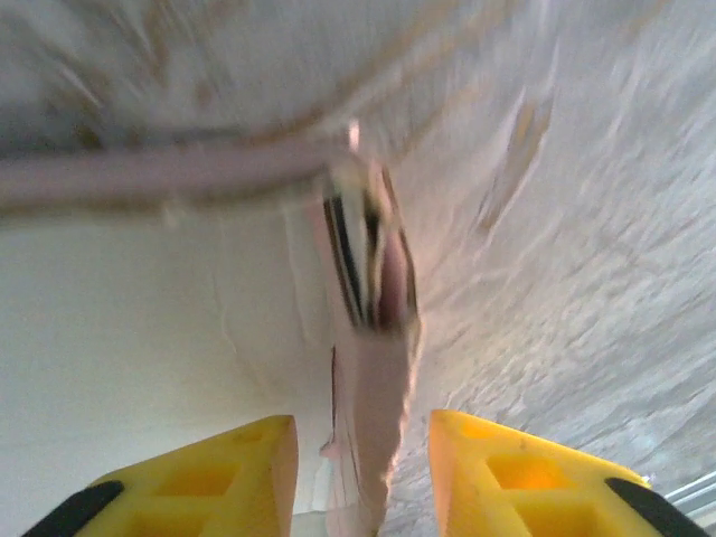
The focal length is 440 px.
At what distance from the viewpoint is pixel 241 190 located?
2.42 inches

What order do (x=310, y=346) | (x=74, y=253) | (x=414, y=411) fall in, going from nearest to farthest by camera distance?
(x=74, y=253) → (x=310, y=346) → (x=414, y=411)

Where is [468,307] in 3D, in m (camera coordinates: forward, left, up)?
(0.090, -0.022, -0.008)

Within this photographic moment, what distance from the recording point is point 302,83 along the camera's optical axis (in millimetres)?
56

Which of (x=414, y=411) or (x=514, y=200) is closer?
(x=514, y=200)

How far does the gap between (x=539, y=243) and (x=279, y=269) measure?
4.8 cm

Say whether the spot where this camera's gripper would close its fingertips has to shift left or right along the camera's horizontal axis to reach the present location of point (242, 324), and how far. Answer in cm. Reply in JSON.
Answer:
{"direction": "left", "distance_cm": 2.3}

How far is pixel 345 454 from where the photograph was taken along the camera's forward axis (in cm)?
11.8

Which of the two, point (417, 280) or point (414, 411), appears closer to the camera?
point (417, 280)

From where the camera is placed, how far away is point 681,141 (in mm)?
71

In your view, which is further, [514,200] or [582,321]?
[582,321]

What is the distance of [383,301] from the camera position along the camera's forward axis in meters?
0.075

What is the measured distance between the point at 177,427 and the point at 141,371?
0.023 metres

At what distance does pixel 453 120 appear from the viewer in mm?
62

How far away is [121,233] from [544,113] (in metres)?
0.065

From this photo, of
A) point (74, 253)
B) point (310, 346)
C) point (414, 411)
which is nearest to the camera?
point (74, 253)

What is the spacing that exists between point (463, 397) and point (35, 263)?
0.317 ft

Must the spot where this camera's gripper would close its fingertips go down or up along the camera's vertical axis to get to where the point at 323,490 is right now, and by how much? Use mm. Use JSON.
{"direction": "down", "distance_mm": 34}

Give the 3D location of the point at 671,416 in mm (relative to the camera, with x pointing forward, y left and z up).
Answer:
(143, -103, -49)

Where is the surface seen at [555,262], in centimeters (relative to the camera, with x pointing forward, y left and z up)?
(8.5, -3.8, 0.1)

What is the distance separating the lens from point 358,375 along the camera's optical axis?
0.088m

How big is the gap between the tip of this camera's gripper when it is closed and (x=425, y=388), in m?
0.022

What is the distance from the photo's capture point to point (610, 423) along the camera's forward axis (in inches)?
5.46

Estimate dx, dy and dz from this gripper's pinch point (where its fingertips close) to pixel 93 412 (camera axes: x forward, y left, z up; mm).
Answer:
(0, 59, 4)

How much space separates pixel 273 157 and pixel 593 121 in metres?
0.048

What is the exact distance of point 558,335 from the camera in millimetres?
102
